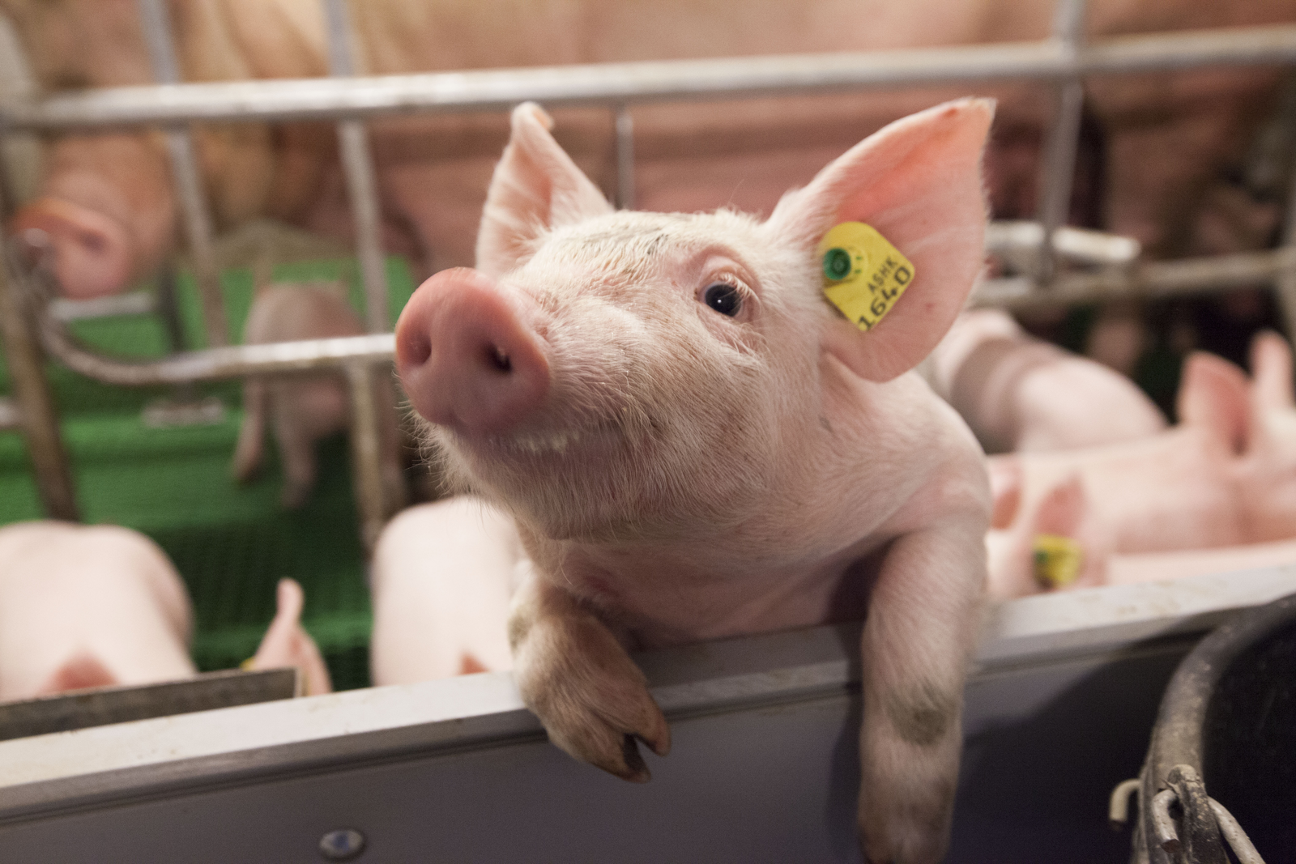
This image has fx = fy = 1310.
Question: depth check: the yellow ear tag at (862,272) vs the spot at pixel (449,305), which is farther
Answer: The yellow ear tag at (862,272).

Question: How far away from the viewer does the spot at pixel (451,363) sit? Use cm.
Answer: Approx. 31.6 cm.

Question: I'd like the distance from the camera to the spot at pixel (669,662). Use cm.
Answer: Approx. 42.5 cm.

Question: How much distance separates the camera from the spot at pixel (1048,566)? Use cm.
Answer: Approx. 61.0 cm.

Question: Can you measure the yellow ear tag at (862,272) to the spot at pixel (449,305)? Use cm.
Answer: Approx. 15.5 cm.

